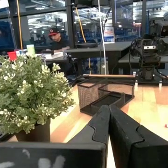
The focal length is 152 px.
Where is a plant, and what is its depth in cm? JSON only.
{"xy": [16, 95], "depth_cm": 25.8}
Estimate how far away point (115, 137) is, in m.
0.08
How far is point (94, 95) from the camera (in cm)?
52.6
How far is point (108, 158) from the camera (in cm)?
31.2
